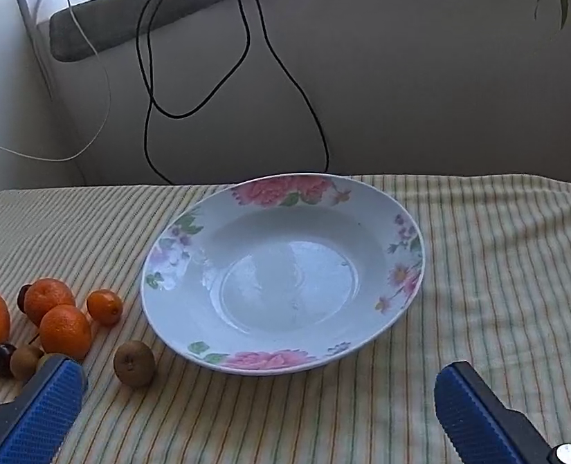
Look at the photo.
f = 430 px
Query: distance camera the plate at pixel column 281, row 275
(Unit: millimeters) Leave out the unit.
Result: 288
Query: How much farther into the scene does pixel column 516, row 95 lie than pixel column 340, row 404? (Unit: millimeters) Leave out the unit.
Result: 257
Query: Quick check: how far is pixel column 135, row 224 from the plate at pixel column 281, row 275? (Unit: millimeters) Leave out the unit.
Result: 159
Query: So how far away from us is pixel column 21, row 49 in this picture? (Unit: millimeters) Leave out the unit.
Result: 526
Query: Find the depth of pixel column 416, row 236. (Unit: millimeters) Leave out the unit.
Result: 256
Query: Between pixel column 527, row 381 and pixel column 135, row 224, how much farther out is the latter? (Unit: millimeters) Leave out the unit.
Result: 172
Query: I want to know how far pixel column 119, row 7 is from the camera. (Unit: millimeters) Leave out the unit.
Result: 492
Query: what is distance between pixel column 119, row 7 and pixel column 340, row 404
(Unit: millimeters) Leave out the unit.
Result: 550
